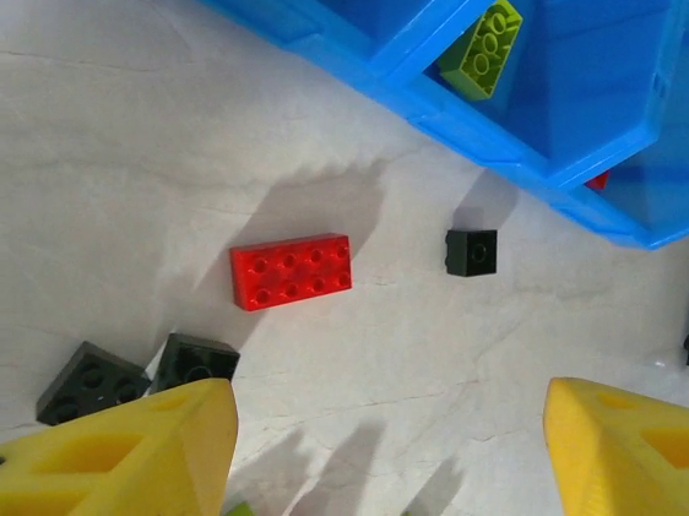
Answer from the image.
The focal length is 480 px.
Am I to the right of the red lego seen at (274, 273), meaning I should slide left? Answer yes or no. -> Yes
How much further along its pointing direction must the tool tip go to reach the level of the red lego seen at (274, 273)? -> Around 0.15 m forward.
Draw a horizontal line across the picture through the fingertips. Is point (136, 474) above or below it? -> Point (136, 474) appears below the fingertips in the picture.
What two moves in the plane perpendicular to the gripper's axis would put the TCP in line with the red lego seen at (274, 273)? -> Shift 0.06 m left and 0.06 m down.
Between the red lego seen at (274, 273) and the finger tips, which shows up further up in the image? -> In the image, the red lego seen at (274, 273) appears further up.
